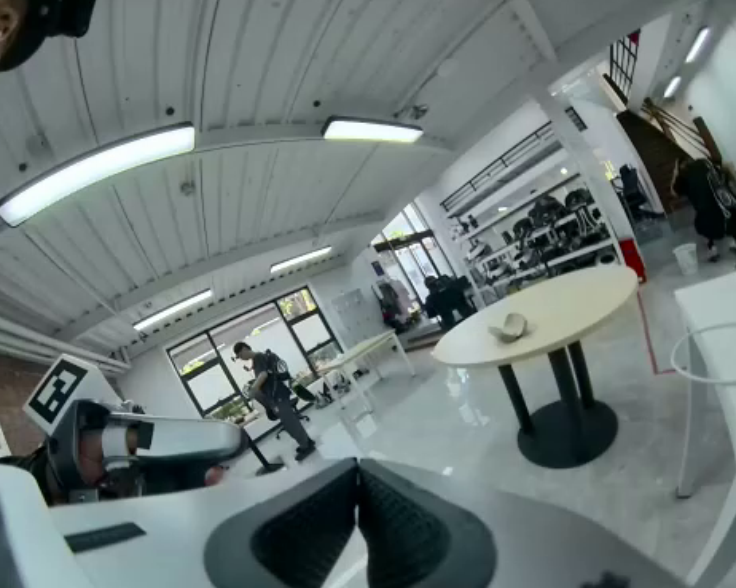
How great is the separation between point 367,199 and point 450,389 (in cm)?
335.4

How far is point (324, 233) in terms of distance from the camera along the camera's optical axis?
13.497 feet

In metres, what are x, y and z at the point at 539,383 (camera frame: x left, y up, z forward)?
(-1.327, -0.631, 1.530)

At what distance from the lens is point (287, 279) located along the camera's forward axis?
5.453 meters

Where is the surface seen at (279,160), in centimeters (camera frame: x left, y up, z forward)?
(86.9, 137.8, 227.0)

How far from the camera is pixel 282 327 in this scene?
522.4 cm

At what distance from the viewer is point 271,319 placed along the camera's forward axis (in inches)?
202.80

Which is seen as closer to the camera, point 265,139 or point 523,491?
point 523,491

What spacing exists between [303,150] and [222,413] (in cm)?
477.0

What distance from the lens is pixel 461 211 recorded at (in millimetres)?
3537

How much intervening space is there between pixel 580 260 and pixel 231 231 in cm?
449.2

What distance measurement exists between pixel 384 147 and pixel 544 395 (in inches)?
125.65

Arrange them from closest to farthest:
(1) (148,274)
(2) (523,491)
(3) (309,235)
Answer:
(2) (523,491) < (1) (148,274) < (3) (309,235)

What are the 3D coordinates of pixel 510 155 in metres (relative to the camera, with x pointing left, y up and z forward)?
(-4.578, 4.685, 6.946)

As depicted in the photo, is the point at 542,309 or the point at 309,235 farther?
the point at 309,235

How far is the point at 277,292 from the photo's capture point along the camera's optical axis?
5273 mm

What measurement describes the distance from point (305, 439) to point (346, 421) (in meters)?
0.608

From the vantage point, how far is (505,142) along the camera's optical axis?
683.0 centimetres

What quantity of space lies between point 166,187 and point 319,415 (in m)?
3.855

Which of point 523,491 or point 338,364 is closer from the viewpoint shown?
point 523,491

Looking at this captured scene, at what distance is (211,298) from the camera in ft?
13.539

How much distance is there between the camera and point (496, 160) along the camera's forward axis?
7205 mm

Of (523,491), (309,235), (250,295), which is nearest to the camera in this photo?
(523,491)
